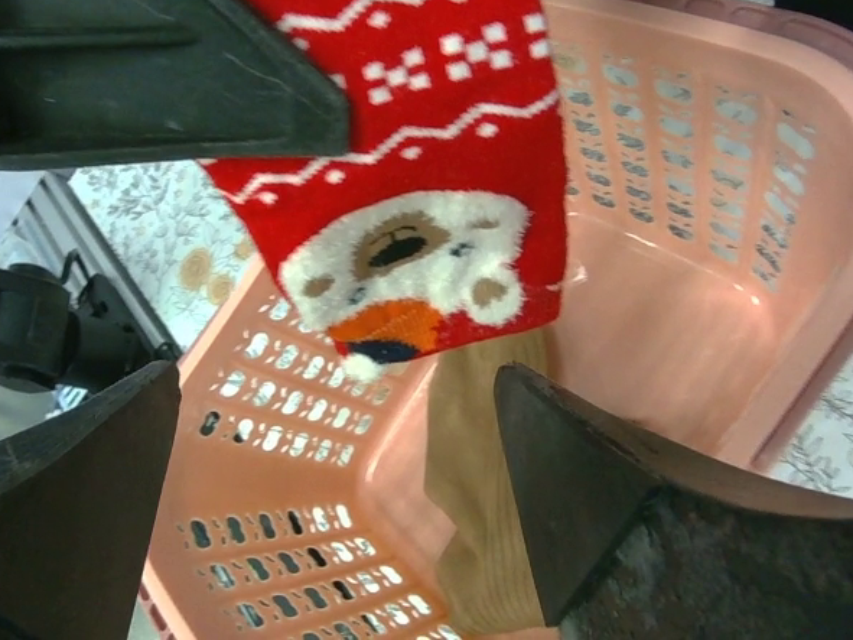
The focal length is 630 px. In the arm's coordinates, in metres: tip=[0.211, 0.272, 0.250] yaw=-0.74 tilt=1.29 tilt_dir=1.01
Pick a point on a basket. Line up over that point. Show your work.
Basket: pixel (752, 149)
Spot straight below the gripper: (572, 466)
Error right in the picture ≈ 0.104 m
Error up in the picture ≈ 0.094 m
Picture right, in the arm's axes = (cos(yaw), sin(yaw)) = (cos(-0.74), sin(-0.74)) = (0.738, -0.674)
Picture up, in the arm's axes = (-sin(yaw), cos(yaw)) = (0.674, 0.738)
Move = error right × picture right + error up × picture up = 0.104 × (0.738, -0.674) + 0.094 × (0.674, 0.738) = (0.140, -0.001) m
Target = tip + move = (0.211, 0.272) + (0.140, -0.001) = (0.351, 0.271) m
Length of the move = √(0.140² + (-0.001)²) = 0.140 m
Lined up to begin with (within 0.02 m)? 0.140 ≥ 0.02, so no
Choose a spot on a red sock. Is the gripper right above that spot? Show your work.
Red sock: pixel (407, 231)
Spot straight below the gripper: (572, 466)
Error right in the picture ≈ 0.020 m (as if seen from straight overhead; perspective puts the point's pixel left of the landing spot)
Error up in the picture ≈ 0.033 m
Picture right, in the arm's axes = (cos(yaw), sin(yaw)) = (cos(-0.74), sin(-0.74)) = (0.738, -0.674)
Picture up, in the arm's axes = (-sin(yaw), cos(yaw)) = (0.674, 0.738)
Move = error right × picture right + error up × picture up = 0.020 × (0.738, -0.674) + 0.033 × (0.674, 0.738) = (0.037, 0.011) m
Target = tip + move = (0.211, 0.272) + (0.037, 0.011) = (0.248, 0.283) m
Length of the move = √(0.037² + 0.011²) = 0.039 m
Lined up (within 0.02 m)? 0.039 ≥ 0.02, so no
